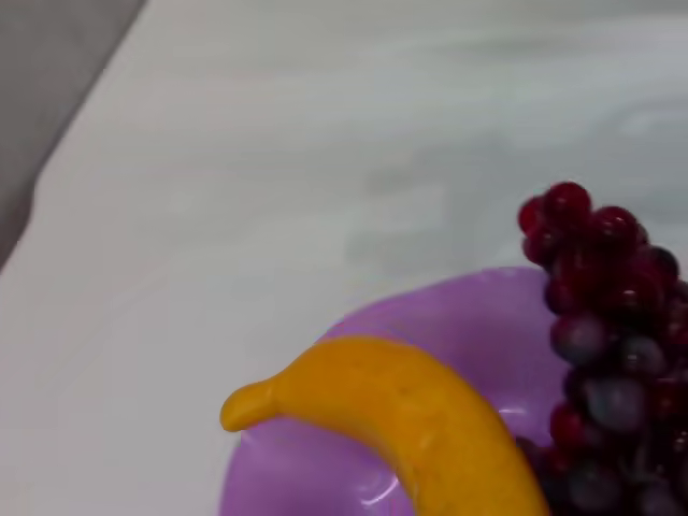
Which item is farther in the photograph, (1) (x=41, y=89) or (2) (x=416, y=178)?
(1) (x=41, y=89)

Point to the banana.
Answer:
[413, 413]

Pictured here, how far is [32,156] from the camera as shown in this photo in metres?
0.611

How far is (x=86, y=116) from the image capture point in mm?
637

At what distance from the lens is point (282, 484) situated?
32.2cm

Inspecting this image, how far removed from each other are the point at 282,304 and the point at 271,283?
0.021 metres

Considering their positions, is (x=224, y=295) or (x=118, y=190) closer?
(x=224, y=295)

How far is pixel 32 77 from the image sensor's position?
0.611 meters

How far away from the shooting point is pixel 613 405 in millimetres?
215

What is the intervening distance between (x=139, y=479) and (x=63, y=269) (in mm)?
204

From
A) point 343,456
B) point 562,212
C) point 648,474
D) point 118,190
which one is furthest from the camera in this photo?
point 118,190

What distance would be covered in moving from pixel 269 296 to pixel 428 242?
0.363 ft

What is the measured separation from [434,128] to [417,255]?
0.363 ft

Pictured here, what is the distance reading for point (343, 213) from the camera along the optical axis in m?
0.455

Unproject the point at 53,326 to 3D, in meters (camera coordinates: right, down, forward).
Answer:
(-0.211, 0.049, 0.492)

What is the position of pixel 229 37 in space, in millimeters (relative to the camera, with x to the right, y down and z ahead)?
(-102, -213, 626)

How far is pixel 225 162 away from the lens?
52.8 centimetres

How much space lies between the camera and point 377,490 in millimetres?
335
